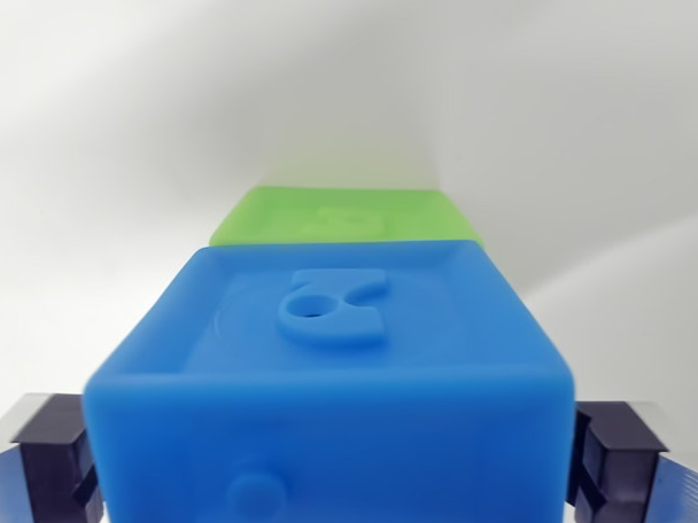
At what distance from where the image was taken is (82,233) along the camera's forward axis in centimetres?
16.8

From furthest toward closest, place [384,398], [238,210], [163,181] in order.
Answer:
[163,181]
[238,210]
[384,398]

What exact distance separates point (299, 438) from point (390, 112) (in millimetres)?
110

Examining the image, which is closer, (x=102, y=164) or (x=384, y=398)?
(x=384, y=398)

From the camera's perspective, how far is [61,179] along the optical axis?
0.537 feet

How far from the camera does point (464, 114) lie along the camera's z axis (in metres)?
0.16

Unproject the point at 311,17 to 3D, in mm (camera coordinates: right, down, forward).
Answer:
(-10, -63, 150)

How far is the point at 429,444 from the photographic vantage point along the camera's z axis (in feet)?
0.22

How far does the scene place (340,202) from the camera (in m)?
0.15

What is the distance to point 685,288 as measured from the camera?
0.17 metres

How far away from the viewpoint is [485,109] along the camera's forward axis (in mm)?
156

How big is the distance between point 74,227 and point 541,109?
5.29 inches

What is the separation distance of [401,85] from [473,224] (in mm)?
44

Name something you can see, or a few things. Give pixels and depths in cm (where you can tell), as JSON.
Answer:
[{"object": "green cube", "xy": [343, 216], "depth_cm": 14.3}, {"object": "blue cube", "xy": [332, 373]}]

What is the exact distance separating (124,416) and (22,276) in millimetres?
130

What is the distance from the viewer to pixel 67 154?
0.530 feet

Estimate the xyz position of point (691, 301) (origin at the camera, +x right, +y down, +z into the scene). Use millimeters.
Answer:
(101, 12, 172)

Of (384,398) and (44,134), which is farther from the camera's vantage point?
(44,134)
